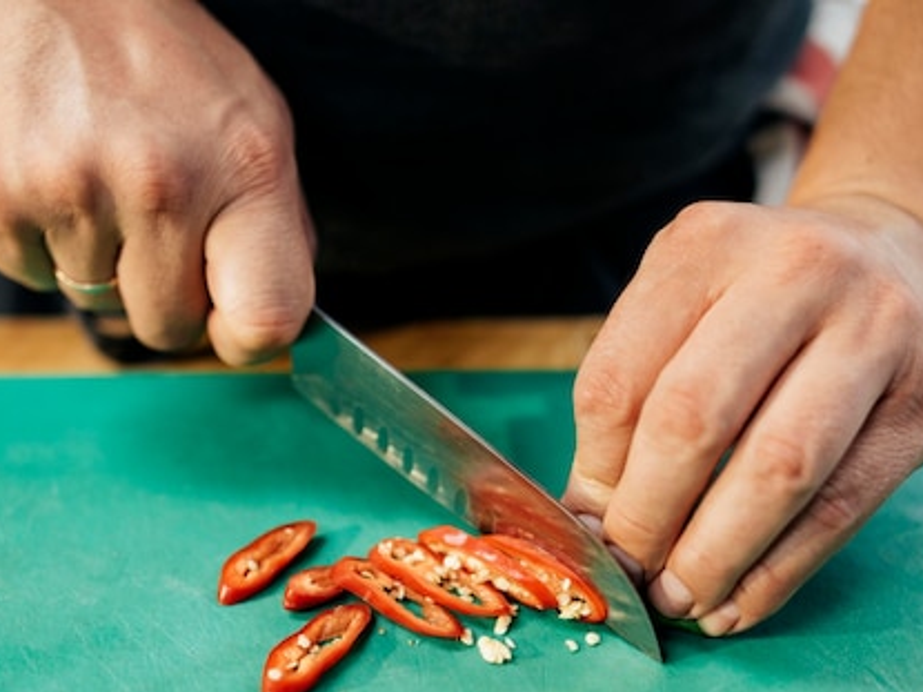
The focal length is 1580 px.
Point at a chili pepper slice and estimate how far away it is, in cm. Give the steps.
Position in the image: (439, 577)
Opposite edges: (374, 546), (510, 613)
Apparent span = √((510 - 374)² + (613 - 546)²) = 152 px
True span ≈ 4.5 cm
Distance from the camera = focal length × true span / apparent span = 1580 × 4.5 / 152 = 46.8 cm
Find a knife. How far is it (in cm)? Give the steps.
Position in the image: (452, 463)
Opposite edges: (301, 339), (661, 650)
Apparent span = √((661 - 301)² + (650 - 339)²) = 476 px
True span ≈ 14.5 cm
Distance from the camera = focal length × true span / apparent span = 1580 × 14.5 / 476 = 48.1 cm
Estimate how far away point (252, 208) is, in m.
0.474
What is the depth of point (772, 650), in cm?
45.3
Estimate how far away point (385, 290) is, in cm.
65.1
